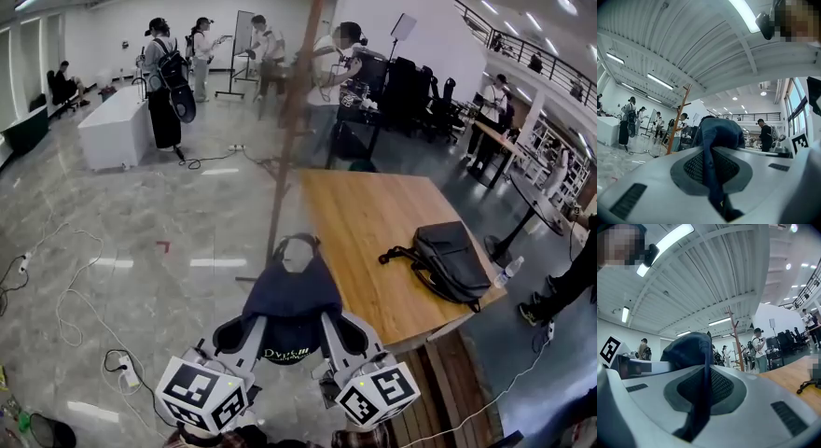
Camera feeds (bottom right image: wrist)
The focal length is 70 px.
Input: What distance separates the spot at column 749, row 345 from the camera?
a: 1.15 meters
b: 1.87 meters
Output: b
Input: Is the spot at column 684, row 286 more distant from the camera than 0.6 meters?
a: No
b: Yes
Output: b
Input: Hey, which is nearer the camera, the spot at column 741, row 304 or the spot at column 713, row 276?
a: the spot at column 713, row 276
b: the spot at column 741, row 304
Output: a
Input: So how much further back is the spot at column 755, row 311 than the spot at column 752, row 296, then?
a: 3.15 meters
b: 1.60 meters
c: 0.82 meters
Output: c
Input: Report the depth value at the spot at column 660, row 346.
a: 7.32 meters
b: 23.24 meters
c: 13.04 meters
d: 4.11 meters
Output: d
